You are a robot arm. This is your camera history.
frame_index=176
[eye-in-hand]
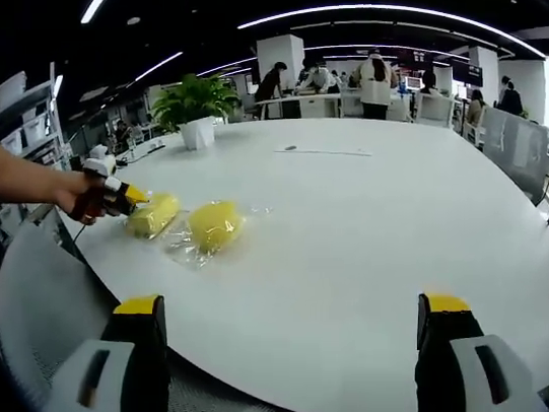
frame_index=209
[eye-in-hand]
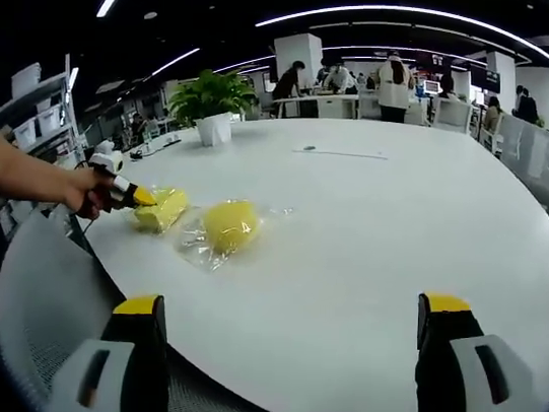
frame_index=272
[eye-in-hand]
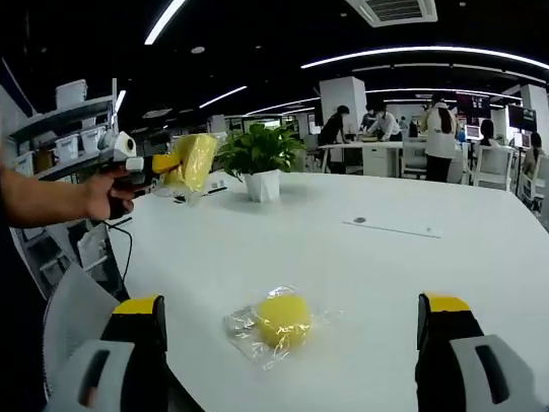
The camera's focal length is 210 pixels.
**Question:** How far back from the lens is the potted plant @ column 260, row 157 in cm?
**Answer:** Its depth is about 83.6 centimeters.

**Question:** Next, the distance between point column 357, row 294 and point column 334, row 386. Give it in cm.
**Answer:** It comes to 18.2 centimeters.

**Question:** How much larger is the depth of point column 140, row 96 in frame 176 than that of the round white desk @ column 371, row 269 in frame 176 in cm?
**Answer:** 457.4 centimeters behind.

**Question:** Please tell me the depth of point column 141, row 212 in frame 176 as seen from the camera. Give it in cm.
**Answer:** 35.1 centimeters, roughly.

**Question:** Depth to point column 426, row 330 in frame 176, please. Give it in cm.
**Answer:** About 6.2 centimeters from the camera.

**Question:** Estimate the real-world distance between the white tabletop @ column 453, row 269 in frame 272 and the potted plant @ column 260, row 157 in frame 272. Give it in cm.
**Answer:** My estimate is 74.8 centimeters.

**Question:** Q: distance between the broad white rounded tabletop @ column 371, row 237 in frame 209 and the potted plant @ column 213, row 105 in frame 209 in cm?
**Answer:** That's roughly 77.7 centimeters.

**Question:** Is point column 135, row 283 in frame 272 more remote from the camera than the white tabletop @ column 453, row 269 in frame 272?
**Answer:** Yes.

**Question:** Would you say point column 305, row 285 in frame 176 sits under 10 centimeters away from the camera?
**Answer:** No.

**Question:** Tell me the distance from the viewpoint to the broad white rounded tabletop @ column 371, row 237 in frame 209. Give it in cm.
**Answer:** About 26.6 centimeters.

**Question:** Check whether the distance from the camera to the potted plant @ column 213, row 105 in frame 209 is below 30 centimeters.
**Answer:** No.

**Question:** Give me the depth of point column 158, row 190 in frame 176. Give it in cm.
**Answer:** Roughly 54.5 centimeters.

